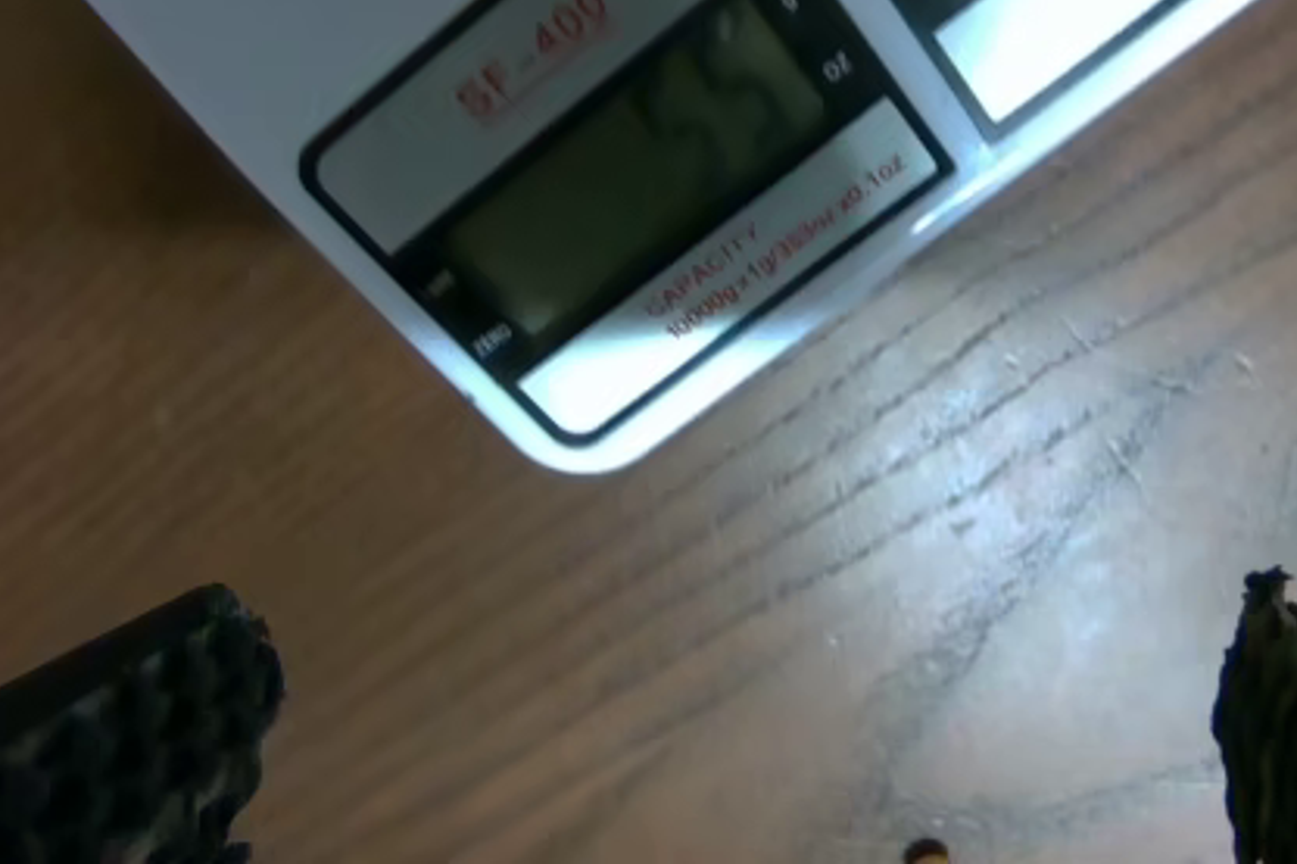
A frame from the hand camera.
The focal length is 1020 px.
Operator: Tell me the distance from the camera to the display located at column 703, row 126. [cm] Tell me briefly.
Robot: Roughly 13.3 cm from the viewpoint.
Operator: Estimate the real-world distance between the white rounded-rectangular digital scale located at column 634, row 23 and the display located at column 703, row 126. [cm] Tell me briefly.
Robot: ~1.6 cm
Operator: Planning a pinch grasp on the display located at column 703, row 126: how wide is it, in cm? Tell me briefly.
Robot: About 2.1 cm, judging by the image.
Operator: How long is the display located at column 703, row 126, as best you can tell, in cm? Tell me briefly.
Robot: Around 5.2 cm long.
